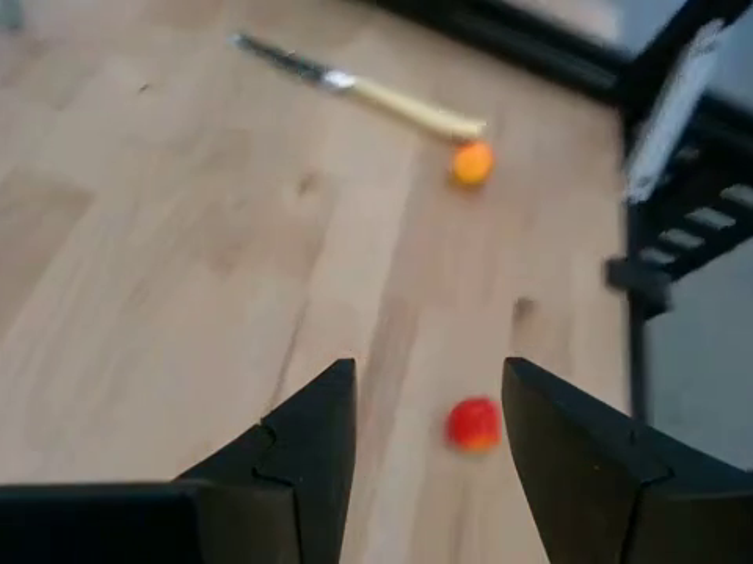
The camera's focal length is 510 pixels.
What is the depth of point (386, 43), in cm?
44.5
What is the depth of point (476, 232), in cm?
37.7
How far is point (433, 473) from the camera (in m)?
0.287
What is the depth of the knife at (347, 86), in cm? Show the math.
True size ~ 20.6 cm
Endpoints: (235, 45), (481, 135)
Size in pixels = sqrt((481 - 235)**2 + (135 - 45)**2) = 262 px
Depth = focal length * true size / size in pixels = 510 * 20.6 / 262 = 40.1 cm
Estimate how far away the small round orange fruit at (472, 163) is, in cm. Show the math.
True size ~ 3.2 cm
Endpoints: (472, 143), (472, 185)
Size in pixels = 185 - 143 = 42 px
Depth = focal length * true size / size in pixels = 510 * 3.2 / 42 = 38.9 cm
